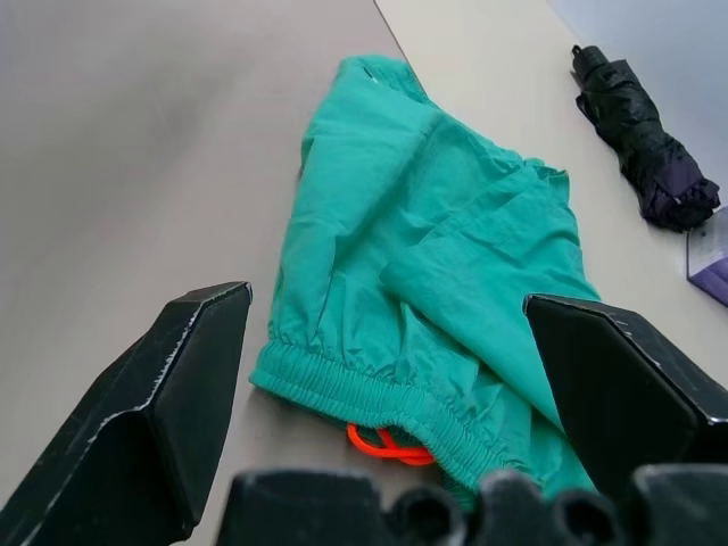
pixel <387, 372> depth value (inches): 8.5
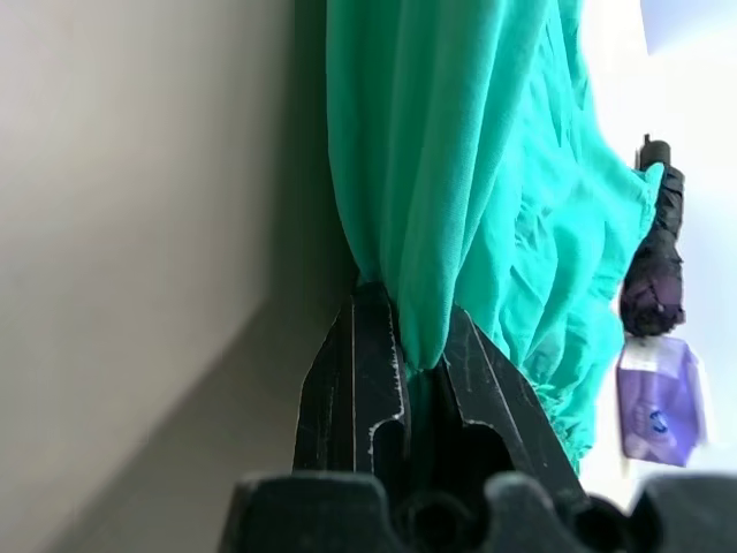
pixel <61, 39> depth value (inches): 2.5
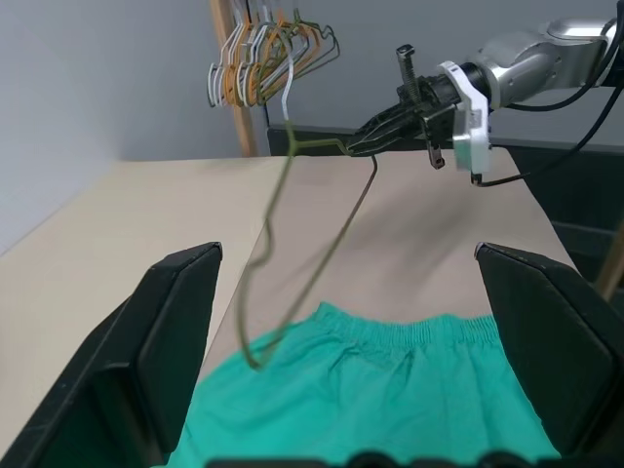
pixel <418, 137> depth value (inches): 14.4
